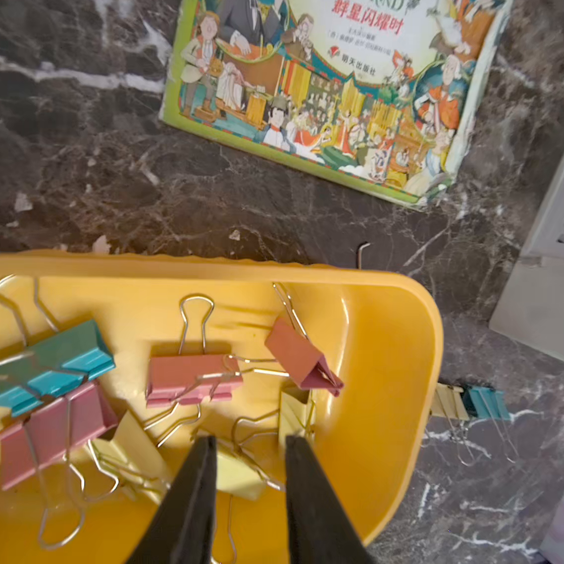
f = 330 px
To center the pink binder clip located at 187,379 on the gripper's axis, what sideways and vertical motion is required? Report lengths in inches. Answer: Left 1.3 in, down 1.7 in
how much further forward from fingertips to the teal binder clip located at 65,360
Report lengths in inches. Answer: ~2.2 in
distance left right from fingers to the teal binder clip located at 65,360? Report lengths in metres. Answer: Left 0.085 m
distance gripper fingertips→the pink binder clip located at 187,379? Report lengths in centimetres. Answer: ~9.1 cm
